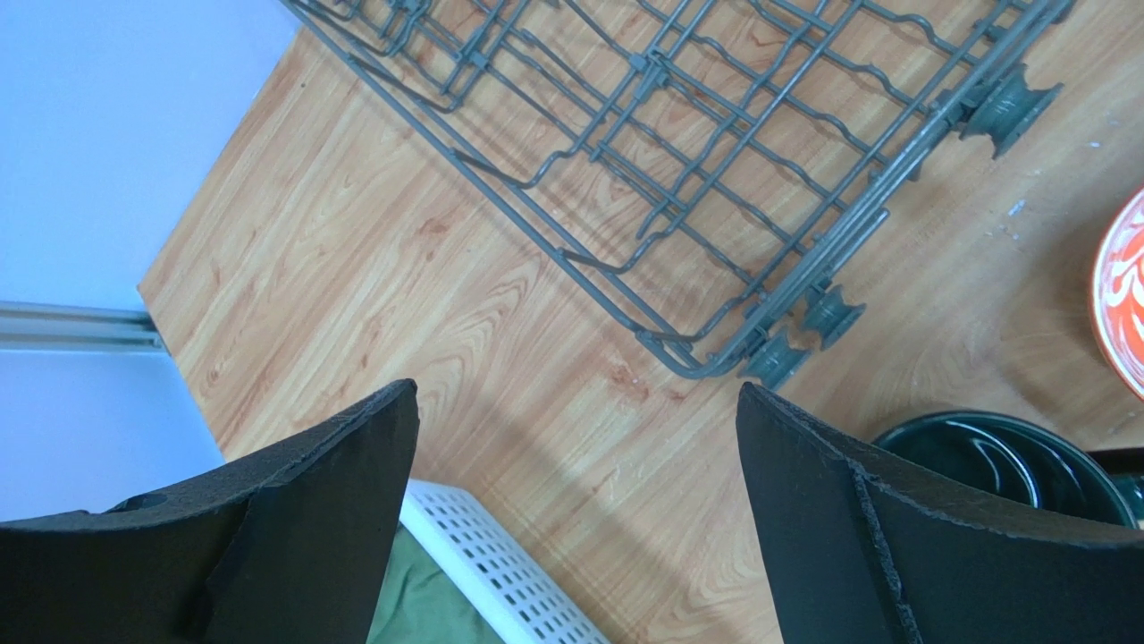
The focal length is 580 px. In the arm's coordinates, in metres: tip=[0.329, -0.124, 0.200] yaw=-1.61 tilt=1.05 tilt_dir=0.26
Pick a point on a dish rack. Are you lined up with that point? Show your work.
Dish rack: pixel (779, 360)
Going straight down, the gripper lands at: (737, 396)
Error right in the picture: about 0.035 m
Error up in the picture: about 0.015 m
Picture right, in the arm's axes = (cos(yaw), sin(yaw)) = (cos(-1.61), sin(-1.61)) = (-0.039, -0.999)
Picture up, in the arm's axes = (-sin(yaw), cos(yaw)) = (0.999, -0.039)
Move = error right * picture right + error up * picture up = 0.035 * (-0.039, -0.999) + 0.015 * (0.999, -0.039) = (0.014, -0.036) m
New position = tip + move = (0.329, -0.124) + (0.014, -0.036) = (0.343, -0.160) m
Distance to move = sqrt(0.014^2 + (-0.036)^2) = 0.039 m
Lined up (within 0.02 m)? 0.039 >= 0.02, so no
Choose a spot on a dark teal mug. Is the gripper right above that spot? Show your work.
Dark teal mug: pixel (994, 450)
Going straight down, the gripper lands at: (737, 396)
Error right in the picture: about 0.112 m
Error up in the picture: about -0.021 m
Picture right, in the arm's axes = (cos(yaw), sin(yaw)) = (cos(-1.61), sin(-1.61)) = (-0.039, -0.999)
Picture up, in the arm's axes = (-sin(yaw), cos(yaw)) = (0.999, -0.039)
Move = error right * picture right + error up * picture up = 0.112 * (-0.039, -0.999) + (-0.021) * (0.999, -0.039) = (-0.025, -0.111) m
New position = tip + move = (0.329, -0.124) + (-0.025, -0.111) = (0.304, -0.235) m
Distance to move = sqrt((-0.025)^2 + (-0.111)^2) = 0.114 m
Lined up (within 0.02 m)? 0.114 >= 0.02, so no
